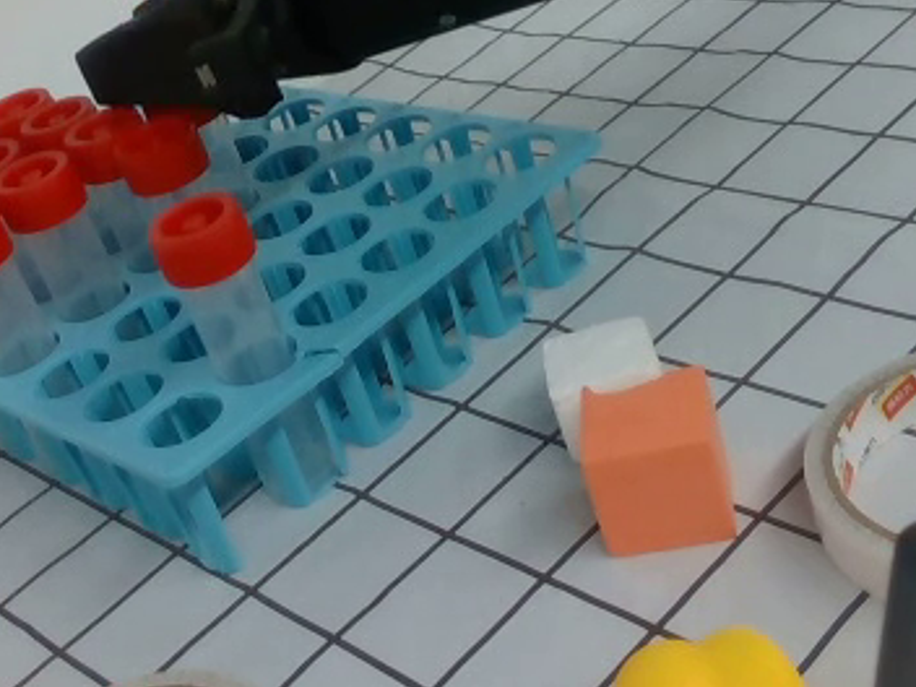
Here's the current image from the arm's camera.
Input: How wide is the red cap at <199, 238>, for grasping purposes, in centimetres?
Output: Approx. 2.8 centimetres.
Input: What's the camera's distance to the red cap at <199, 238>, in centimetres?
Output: Approx. 45.0 centimetres.
